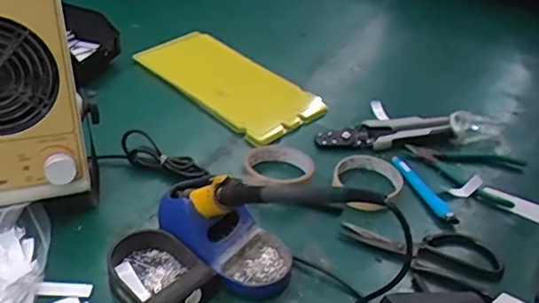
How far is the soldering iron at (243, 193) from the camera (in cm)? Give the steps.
Opposite edges: (196, 209), (386, 195)
Real size across the view ~ 17.1 cm
Apparent size = sqrt((386 - 196)**2 + (209 - 195)**2) = 191 px
Focal length ~ 560 px
Distance from the camera = focal length * real size / apparent size = 560 * 17.1 / 191 = 50.1 cm
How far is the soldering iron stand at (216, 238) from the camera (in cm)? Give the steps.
Opposite edges: (170, 189), (283, 291)
Real size across the view ~ 15.7 cm
Apparent size = sqrt((283 - 170)**2 + (291 - 189)**2) = 152 px
Distance from the camera = focal length * real size / apparent size = 560 * 15.7 / 152 = 57.8 cm
